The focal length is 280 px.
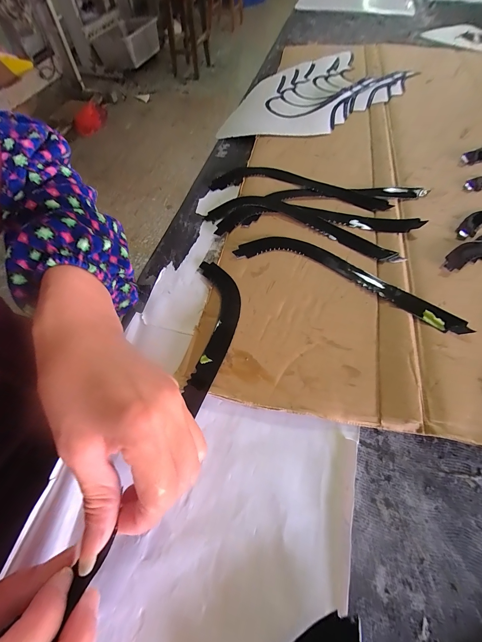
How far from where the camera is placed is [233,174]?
0.372 m

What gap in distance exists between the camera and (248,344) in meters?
0.240

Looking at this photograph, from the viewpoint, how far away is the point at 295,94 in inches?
18.63

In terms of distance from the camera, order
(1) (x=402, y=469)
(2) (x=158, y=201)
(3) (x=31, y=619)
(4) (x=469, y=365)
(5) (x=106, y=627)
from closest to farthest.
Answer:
(3) (x=31, y=619) < (5) (x=106, y=627) < (1) (x=402, y=469) < (4) (x=469, y=365) < (2) (x=158, y=201)

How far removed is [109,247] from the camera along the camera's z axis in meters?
0.220

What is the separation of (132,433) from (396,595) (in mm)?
185

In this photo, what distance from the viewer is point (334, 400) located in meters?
0.212

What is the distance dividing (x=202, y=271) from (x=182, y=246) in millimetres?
47

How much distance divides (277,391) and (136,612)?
157 millimetres

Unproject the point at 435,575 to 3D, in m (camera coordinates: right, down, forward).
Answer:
(0.119, 0.156, 0.170)

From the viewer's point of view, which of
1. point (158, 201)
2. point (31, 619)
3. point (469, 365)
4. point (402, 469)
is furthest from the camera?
point (158, 201)

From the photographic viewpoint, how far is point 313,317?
25.1 centimetres

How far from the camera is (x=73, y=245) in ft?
0.656

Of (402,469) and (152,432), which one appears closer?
(152,432)

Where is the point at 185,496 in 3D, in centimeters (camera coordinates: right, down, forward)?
(-3.8, 12.2, 19.2)

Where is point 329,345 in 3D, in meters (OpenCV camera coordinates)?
(0.076, 0.021, 0.238)

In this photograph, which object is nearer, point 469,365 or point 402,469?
point 402,469

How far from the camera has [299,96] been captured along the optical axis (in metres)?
0.468

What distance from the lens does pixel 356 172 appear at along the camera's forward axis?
1.219 ft

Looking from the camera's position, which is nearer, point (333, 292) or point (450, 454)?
point (450, 454)

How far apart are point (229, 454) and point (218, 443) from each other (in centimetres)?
1.1

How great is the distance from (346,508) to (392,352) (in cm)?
12.2

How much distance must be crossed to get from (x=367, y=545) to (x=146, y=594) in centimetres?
14.0
